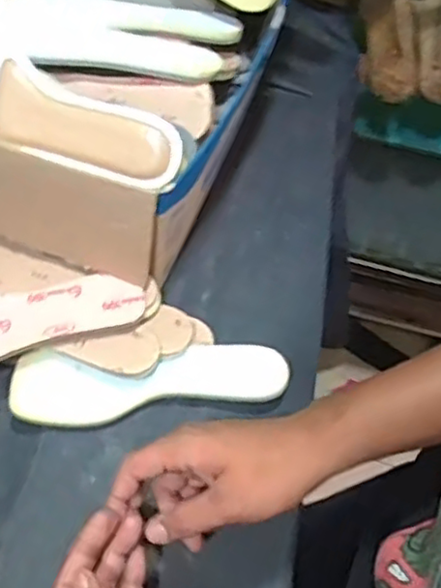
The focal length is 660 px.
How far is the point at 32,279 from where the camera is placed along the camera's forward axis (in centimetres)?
59.5

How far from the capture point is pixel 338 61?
875 mm

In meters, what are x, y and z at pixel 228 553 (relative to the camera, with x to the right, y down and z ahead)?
(0.005, 0.208, 0.551)

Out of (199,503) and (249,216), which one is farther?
(249,216)

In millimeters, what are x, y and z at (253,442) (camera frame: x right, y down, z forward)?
(20, 95, 437)

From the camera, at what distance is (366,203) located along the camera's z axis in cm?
106.2

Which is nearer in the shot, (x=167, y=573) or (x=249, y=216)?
(x=167, y=573)

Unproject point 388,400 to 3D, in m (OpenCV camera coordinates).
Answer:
(0.105, 0.067, 0.441)

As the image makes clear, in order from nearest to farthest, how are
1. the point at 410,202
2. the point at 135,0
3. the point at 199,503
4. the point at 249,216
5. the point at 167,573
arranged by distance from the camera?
the point at 199,503 → the point at 167,573 → the point at 135,0 → the point at 249,216 → the point at 410,202

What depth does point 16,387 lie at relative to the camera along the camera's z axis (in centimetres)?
57.0

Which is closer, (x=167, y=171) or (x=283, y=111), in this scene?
(x=167, y=171)

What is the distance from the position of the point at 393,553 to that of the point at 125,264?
0.984 ft

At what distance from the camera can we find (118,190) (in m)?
0.512

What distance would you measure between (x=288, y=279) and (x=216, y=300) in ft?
0.274

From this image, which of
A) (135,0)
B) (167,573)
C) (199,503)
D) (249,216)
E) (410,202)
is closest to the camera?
(199,503)

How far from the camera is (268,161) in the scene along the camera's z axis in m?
0.739

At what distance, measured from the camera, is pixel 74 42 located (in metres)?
0.588

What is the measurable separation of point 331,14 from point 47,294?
0.557m

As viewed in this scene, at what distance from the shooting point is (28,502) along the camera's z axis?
1.833ft

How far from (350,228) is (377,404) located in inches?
24.96

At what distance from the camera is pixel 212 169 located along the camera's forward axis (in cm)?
66.2

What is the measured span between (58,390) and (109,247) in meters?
0.134

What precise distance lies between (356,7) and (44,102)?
589 mm
